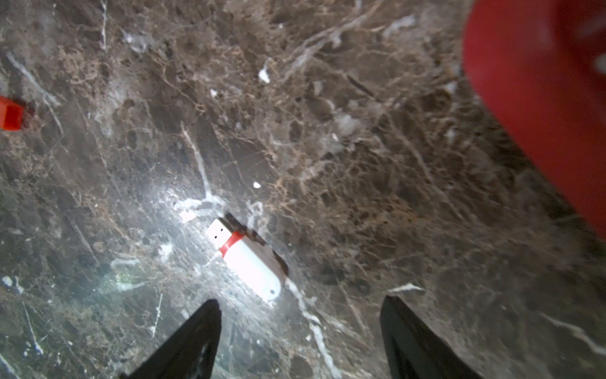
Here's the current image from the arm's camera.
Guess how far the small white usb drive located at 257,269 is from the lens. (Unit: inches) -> 4.9 in
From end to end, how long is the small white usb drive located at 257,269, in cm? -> 5.5 cm
